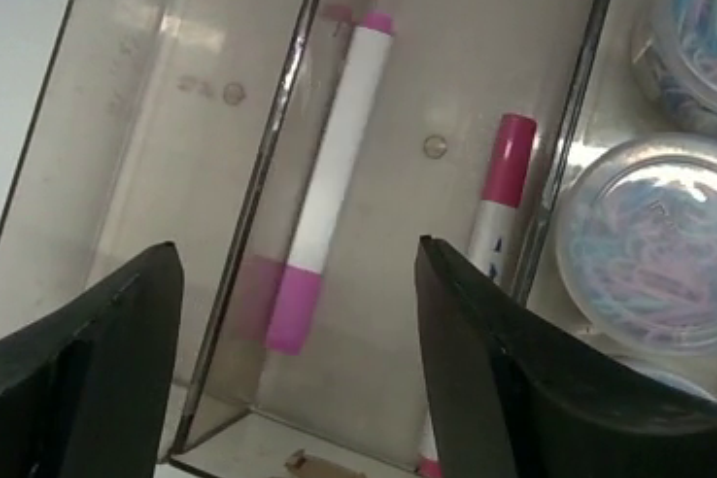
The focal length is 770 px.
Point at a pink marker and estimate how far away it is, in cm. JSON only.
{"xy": [296, 300], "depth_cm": 27.2}
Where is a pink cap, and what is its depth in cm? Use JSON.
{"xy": [517, 133], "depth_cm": 26.2}
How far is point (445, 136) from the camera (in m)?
0.272
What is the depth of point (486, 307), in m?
0.105
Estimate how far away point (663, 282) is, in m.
0.208
